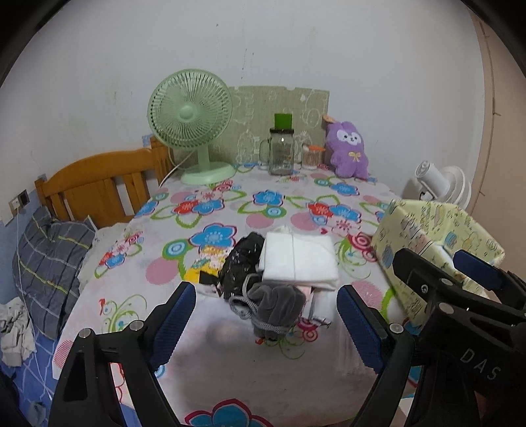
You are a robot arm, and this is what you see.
[INFO] the white cloth at [304, 260] real width: 0.086 m.
[INFO] the green fan depth: 0.374 m.
